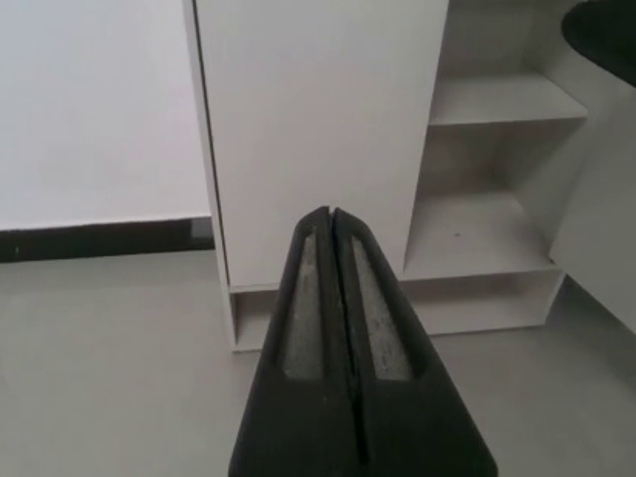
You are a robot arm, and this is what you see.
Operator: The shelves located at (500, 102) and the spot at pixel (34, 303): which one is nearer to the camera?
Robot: the shelves located at (500, 102)
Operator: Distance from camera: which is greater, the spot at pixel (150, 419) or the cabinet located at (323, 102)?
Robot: the spot at pixel (150, 419)
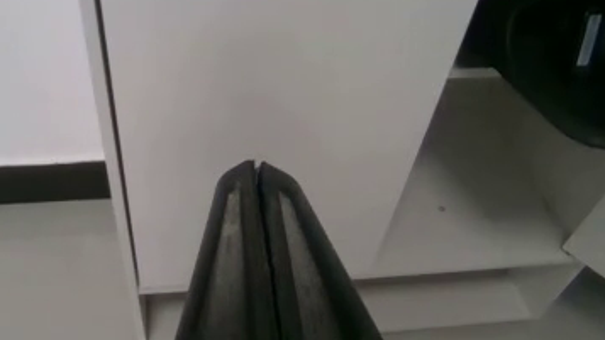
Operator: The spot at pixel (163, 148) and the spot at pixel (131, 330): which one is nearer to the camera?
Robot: the spot at pixel (163, 148)
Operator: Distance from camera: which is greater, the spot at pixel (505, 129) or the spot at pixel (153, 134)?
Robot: the spot at pixel (505, 129)
